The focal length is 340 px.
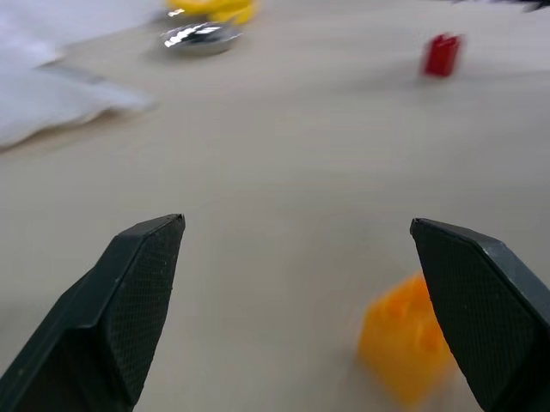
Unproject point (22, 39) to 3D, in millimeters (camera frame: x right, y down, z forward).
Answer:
(-358, -240, 475)

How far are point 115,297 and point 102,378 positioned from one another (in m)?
0.01

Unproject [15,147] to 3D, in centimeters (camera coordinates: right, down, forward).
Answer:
(-26.3, -6.1, 33.8)

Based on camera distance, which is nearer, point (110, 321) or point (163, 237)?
point (110, 321)

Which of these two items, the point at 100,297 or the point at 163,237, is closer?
the point at 100,297

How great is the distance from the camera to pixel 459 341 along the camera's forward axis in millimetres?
76

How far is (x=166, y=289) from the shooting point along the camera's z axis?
0.08 metres

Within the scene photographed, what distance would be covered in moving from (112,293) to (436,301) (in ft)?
0.25

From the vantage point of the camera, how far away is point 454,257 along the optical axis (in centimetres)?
8.0

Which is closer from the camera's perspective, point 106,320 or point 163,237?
point 106,320

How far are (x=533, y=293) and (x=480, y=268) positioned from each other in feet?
0.03

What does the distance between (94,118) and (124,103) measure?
1.61 inches

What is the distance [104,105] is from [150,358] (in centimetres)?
34.9

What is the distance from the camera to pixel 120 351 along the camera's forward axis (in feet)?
0.20

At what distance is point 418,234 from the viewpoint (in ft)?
0.33

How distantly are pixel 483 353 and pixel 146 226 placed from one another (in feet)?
0.27

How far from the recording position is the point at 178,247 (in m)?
0.10

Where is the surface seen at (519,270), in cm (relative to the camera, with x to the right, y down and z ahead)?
(4.8, 1.3, 6.6)

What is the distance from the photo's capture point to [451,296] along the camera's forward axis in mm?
80

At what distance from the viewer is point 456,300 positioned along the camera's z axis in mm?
78

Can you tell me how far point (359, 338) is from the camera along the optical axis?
0.15 meters
